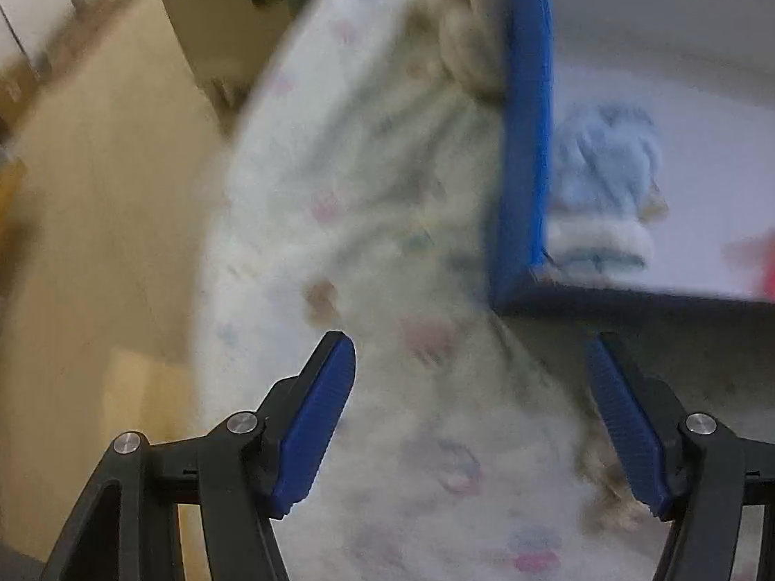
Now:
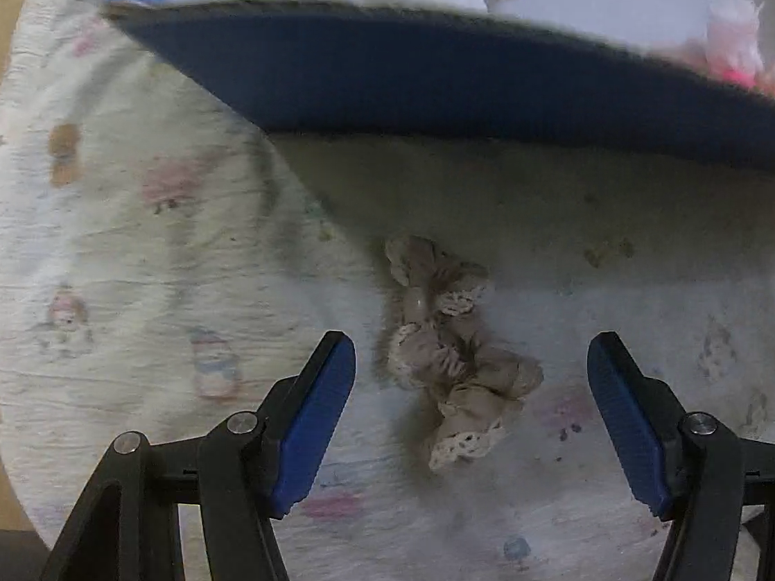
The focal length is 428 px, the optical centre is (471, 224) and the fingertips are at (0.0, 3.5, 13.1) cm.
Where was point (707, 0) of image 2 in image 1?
out of view
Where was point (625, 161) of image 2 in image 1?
[729, 327]
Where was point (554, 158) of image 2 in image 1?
[683, 329]
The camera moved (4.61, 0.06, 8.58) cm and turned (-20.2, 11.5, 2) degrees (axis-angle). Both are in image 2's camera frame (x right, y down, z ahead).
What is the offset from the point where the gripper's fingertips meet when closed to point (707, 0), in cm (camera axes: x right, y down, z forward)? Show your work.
Same point in image 1: out of view, so can't triangulate
Depth by eye: about 19.8 cm
Right of the camera: about 13.9 cm
Down from the camera: about -13.2 cm
From the fingertips = (right, down, depth) - fingertips = (13.9, -13.2, 19.8) - (0.0, 3.5, 13.1) = (13.9, -16.7, 6.7) cm
Between the fingers? no
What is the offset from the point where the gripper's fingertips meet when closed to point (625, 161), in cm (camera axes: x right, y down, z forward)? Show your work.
Same point in image 1: (729, 327)
Lens distortion: too large to triangulate
Depth by eye: about 17.9 cm
Right of the camera: about 6.8 cm
Down from the camera: about -2.8 cm
From the fingertips = (right, down, depth) - fingertips = (6.8, -2.8, 17.9) - (0.0, 3.5, 13.1) = (6.8, -6.3, 4.8) cm
Between the fingers? no
